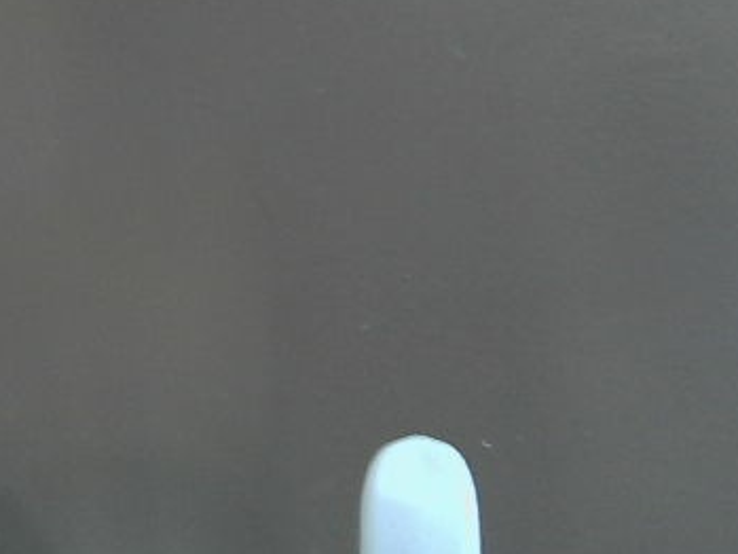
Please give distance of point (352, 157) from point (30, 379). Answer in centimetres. about 14.7 centimeters
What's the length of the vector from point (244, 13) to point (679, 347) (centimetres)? about 19.4 centimeters
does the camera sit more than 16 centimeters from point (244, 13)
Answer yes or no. yes
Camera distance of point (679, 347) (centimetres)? about 32.7 centimeters
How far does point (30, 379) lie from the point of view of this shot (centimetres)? about 36.8 centimeters
